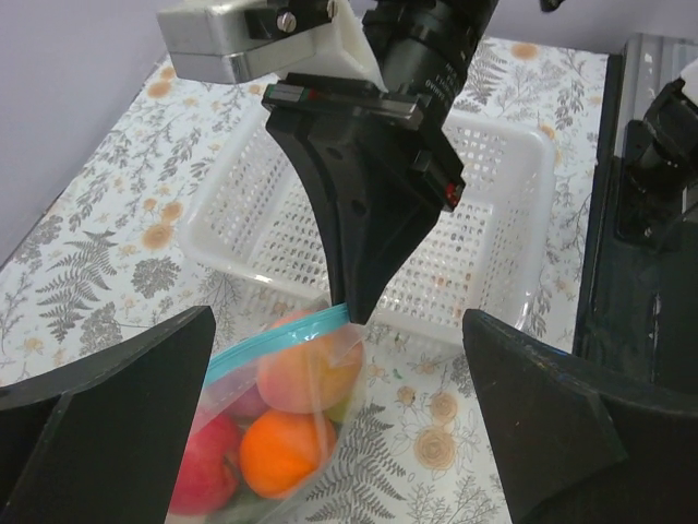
Operator: Depth reading at pixel 146,130?
Options: 661 mm | 461 mm
Robot: 661 mm
Operator: If I'm looking through this camera, how far away is pixel 669,419?
Options: 102 mm | 32 mm | 57 mm
Robot: 57 mm
Operator: Using depth, how far is pixel 73,289 from pixel 669,419?
Options: 616 mm | 987 mm
Robot: 616 mm
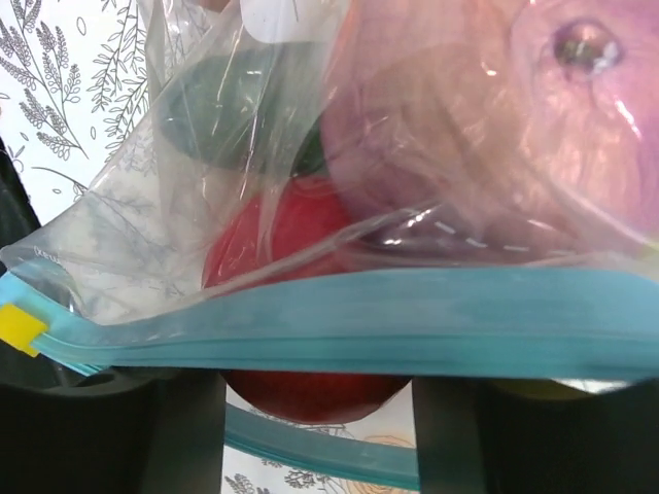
Operator: Depth reading at pixel 465,421?
Options: 294 mm | 165 mm | 523 mm | 93 mm
Robot: 93 mm
Operator: If I'm looking through this camera, how far away is pixel 521,59?
Options: 95 mm | 236 mm | 371 mm | 150 mm
Robot: 150 mm
Operator: Using depth, how far is pixel 465,421 from pixel 642,249?
Options: 110 mm | 704 mm | 205 mm | 379 mm
Robot: 110 mm
